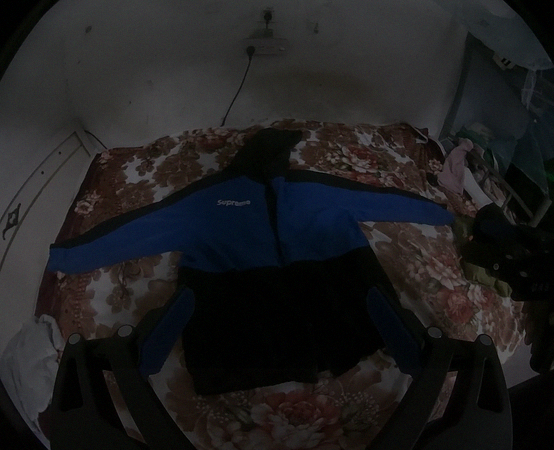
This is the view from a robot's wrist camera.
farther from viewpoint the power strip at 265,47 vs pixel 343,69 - pixel 343,69
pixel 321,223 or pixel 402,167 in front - pixel 321,223
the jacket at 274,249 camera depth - 52.7 cm
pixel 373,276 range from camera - 46.9 cm
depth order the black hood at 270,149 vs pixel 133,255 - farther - the black hood at 270,149
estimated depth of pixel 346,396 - 30.4 cm
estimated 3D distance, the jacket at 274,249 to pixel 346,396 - 38.2 cm
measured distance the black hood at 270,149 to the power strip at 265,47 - 45.3 cm
